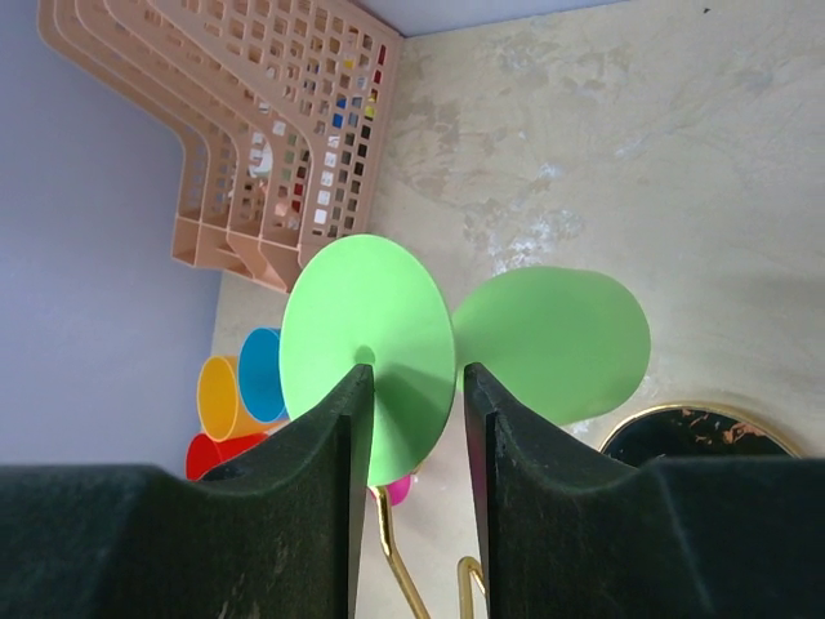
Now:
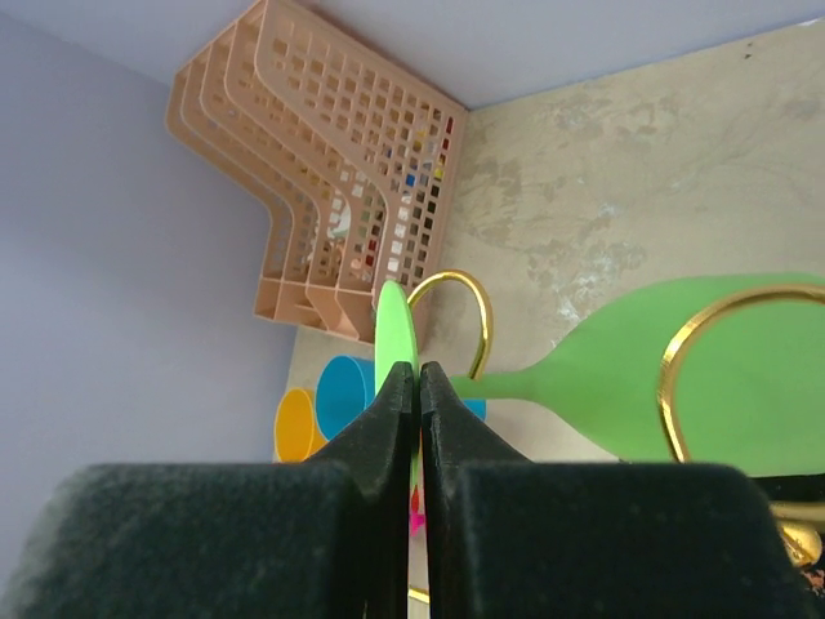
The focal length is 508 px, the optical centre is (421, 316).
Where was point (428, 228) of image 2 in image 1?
[359, 174]
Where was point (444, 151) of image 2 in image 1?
[375, 85]
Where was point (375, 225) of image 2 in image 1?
[301, 166]
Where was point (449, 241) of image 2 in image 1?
[381, 189]
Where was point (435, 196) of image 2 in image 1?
[365, 138]
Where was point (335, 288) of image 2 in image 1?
[258, 238]
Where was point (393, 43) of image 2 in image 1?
out of view
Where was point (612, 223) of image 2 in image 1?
[553, 187]
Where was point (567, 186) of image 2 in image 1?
[508, 139]
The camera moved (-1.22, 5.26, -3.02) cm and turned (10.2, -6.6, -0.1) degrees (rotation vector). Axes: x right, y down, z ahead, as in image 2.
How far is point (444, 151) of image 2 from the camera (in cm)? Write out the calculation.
Match in image 1: (375, 85)
Lens distortion: small
Without the rotation = (375, 85) rotated by (-10.2, 6.6, 0.1) degrees = (435, 188)
Parallax in y = 188 - 151 = 37 px
Pixels from centre = 188 - 316 = -128 px
Depth = (focal length * move down - pixels from centre * move ahead) / parallax = (508 * 5.26 - (-128) * (-3.02)) / 37 = (2672.08 - 386.56) / 37 = 2285.52 / 37 = 61.8 cm
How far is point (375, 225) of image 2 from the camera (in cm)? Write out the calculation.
Match in image 1: (301, 166)
Lens distortion: small
Without the rotation = (301, 166) rotated by (-10.2, 6.6, 0.1) degrees = (365, 262)
Parallax in y = 262 - 225 = 37 px
Pixels from centre = 262 - 316 = -54 px
Depth = (focal length * move down - pixels from centre * move ahead) / parallax = (508 * 5.26 - (-54) * (-3.02)) / 37 = (2672.08 - 163.08) / 37 = 2509 / 37 = 67.8 cm
